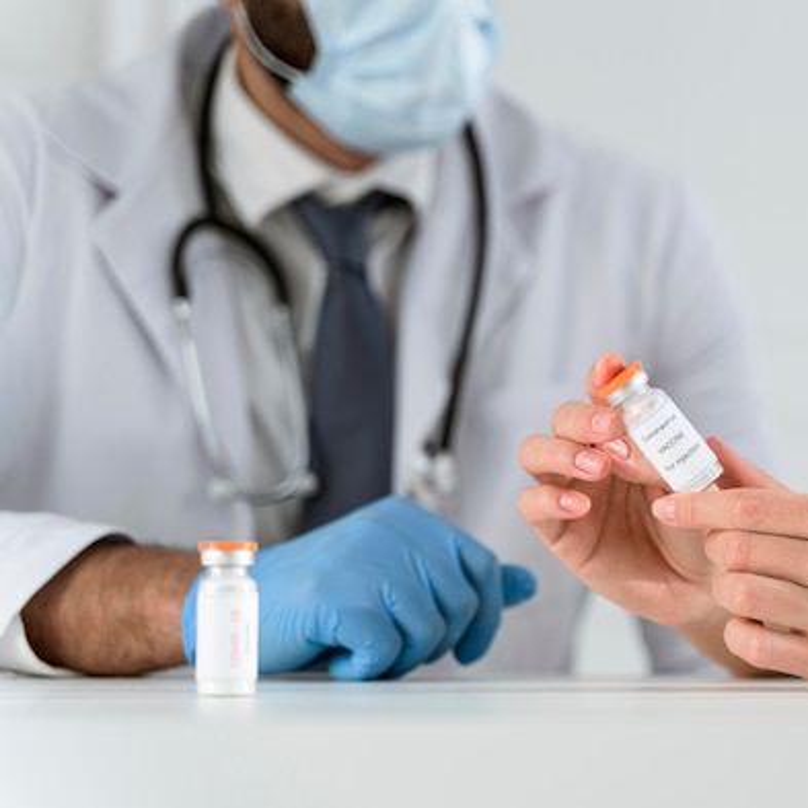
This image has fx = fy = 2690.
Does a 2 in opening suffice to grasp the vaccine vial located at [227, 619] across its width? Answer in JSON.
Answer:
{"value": true}
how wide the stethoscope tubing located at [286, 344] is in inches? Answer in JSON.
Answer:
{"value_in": 7.1}
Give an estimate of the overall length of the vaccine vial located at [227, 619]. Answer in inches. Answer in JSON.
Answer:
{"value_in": 2.3}
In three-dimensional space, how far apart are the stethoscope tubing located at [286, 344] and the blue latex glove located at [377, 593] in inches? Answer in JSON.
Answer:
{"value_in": 12.3}
